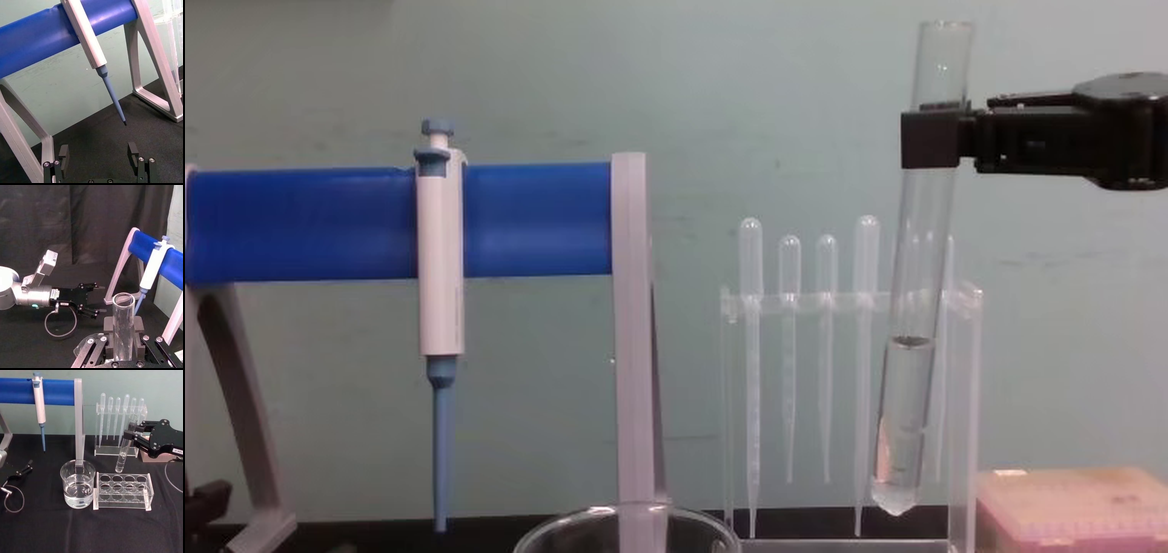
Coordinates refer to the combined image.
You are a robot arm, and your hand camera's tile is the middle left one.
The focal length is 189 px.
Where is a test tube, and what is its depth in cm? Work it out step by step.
Position in the image: (123, 311)
Opposite edges: (112, 327), (134, 327)
Size in pixels = 134 - 112 = 22 px
True size ~ 1.6 cm
Depth = focal length * true size / size in pixels = 189 * 1.6 / 22 = 13.7 cm
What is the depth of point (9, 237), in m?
0.788
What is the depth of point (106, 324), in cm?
14.7
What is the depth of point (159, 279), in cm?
111.9
